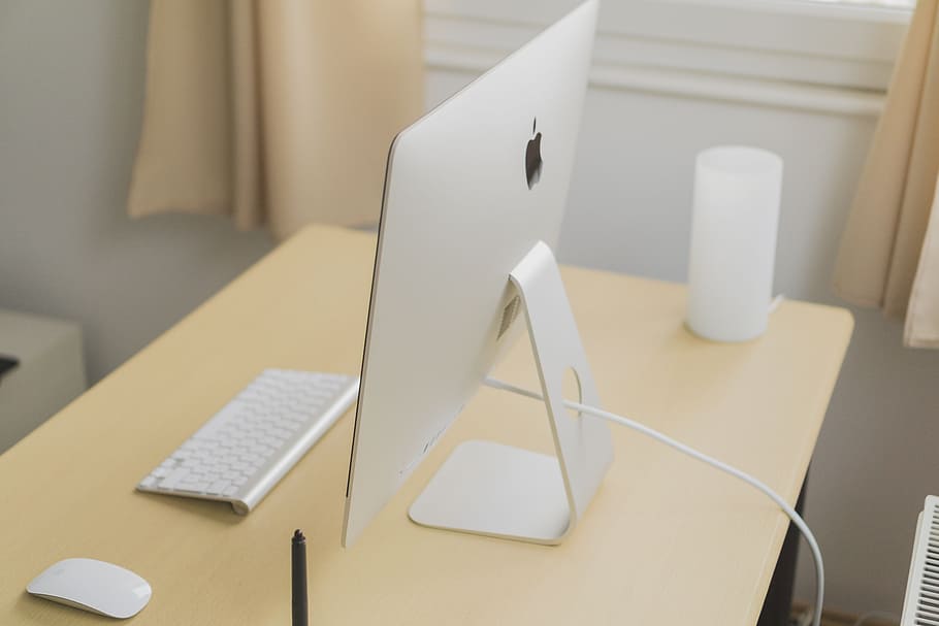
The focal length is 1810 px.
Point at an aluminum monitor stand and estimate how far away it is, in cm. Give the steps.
Pixel: (520, 472)
Edges: (502, 536), (549, 248)
Size in pixels = √((549 − 502)² + (536 − 248)²) = 292 px
True size ≈ 29.2 cm
Distance = focal length × true size ÷ size in pixels = 1810 × 29.2 ÷ 292 = 181.0 cm
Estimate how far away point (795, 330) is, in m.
2.15
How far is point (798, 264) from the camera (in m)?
2.48
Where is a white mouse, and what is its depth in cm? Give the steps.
Pixel: (93, 587)
Edges: (33, 579), (150, 595)
Size in pixels = √((150 − 33)² + (595 − 579)²) = 118 px
True size ≈ 10.9 cm
Distance = focal length × true size ÷ size in pixels = 1810 × 10.9 ÷ 118 = 167.2 cm
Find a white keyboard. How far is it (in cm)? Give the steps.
Pixel: (255, 437)
Edges: (139, 489), (356, 377)
Size in pixels = √((356 − 139)² + (489 − 377)²) = 244 px
True size ≈ 25.5 cm
Distance = focal length × true size ÷ size in pixels = 1810 × 25.5 ÷ 244 = 189.2 cm
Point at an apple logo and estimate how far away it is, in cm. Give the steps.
Pixel: (533, 157)
Edges: (530, 188), (536, 118)
Size in pixels = √((536 − 530)² + (188 − 118)²) = 70 px
True size ≈ 6.6 cm
Distance = focal length × true size ÷ size in pixels = 1810 × 6.6 ÷ 70 = 170.7 cm
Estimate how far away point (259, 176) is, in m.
2.62
